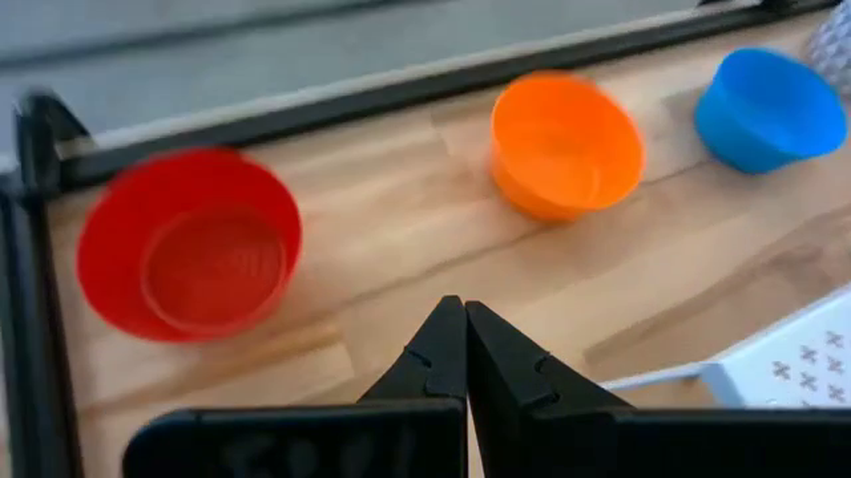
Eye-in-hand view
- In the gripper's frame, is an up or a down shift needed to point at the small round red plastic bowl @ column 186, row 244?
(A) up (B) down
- B
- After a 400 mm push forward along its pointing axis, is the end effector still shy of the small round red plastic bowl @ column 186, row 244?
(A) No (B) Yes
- A
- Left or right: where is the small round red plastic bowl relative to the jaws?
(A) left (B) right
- A
